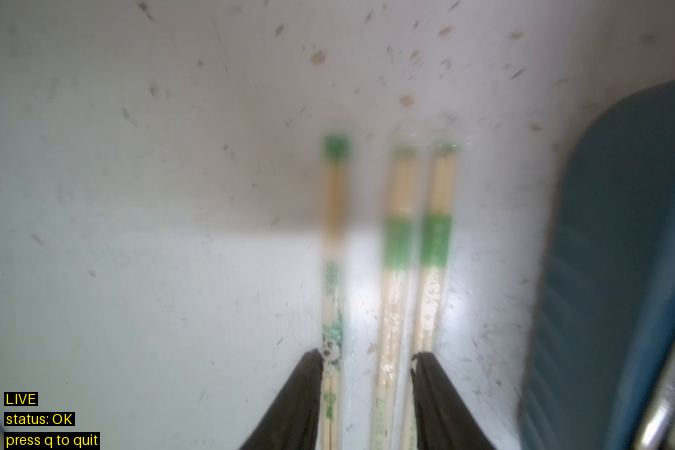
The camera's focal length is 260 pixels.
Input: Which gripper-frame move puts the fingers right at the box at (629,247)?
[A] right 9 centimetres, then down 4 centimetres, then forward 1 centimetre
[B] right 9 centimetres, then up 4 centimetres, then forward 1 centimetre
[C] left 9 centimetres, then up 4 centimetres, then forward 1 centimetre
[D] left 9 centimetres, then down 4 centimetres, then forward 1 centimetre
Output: [B] right 9 centimetres, then up 4 centimetres, then forward 1 centimetre
